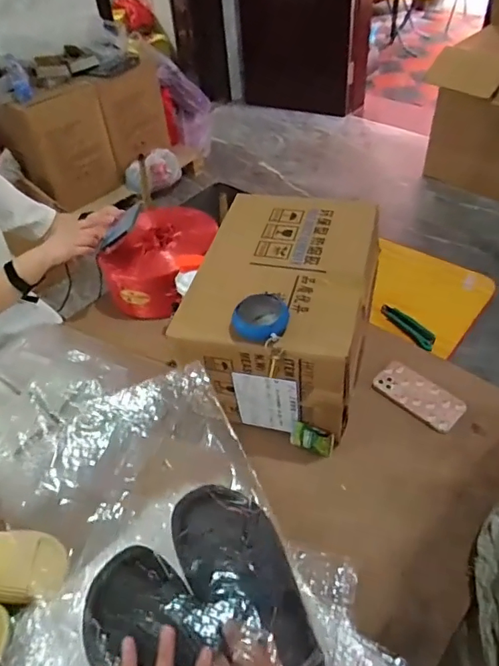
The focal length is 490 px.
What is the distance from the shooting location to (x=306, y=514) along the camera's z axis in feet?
3.11

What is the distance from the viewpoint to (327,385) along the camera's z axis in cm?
74.1

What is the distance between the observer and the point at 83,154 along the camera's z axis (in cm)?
216.1

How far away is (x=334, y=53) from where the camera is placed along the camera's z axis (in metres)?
2.50

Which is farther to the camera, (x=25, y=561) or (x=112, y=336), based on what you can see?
(x=112, y=336)

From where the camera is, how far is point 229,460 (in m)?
0.62

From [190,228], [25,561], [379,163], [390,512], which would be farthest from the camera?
[379,163]

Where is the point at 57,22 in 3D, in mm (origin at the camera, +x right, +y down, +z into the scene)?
(-830, -1343, 2142)

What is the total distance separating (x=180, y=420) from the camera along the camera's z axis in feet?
2.11

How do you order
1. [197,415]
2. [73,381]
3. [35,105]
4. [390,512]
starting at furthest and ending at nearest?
1. [35,105]
2. [73,381]
3. [390,512]
4. [197,415]

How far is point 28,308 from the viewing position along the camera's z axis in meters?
1.24

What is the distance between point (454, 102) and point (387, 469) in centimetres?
167.8

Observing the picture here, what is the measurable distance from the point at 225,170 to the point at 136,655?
2346 mm

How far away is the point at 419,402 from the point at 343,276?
27.5 centimetres

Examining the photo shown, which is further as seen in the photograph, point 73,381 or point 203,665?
point 73,381

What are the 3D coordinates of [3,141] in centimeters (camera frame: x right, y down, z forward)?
(-104.0, -81.0, 209.1)

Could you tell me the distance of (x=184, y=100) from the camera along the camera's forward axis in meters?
2.39

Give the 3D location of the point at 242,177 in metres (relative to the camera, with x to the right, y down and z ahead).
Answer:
(-0.035, -0.772, 2.454)

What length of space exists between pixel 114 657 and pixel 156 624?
4.7cm

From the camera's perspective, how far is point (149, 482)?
0.61 metres

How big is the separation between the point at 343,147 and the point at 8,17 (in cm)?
159.8

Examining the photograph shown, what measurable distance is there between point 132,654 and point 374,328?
2.103ft

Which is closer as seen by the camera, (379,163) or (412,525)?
(412,525)
